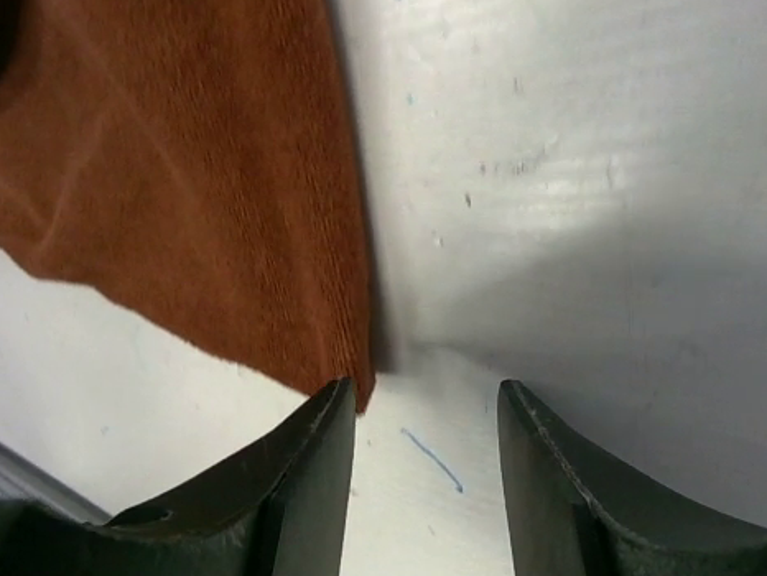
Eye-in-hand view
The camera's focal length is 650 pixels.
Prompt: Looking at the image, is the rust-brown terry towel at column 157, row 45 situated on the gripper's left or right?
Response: Left

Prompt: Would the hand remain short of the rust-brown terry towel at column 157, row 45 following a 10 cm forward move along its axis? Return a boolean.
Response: False

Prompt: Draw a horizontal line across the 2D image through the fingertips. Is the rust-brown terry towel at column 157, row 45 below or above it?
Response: Above

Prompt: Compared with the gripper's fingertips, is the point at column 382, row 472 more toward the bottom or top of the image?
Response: Bottom

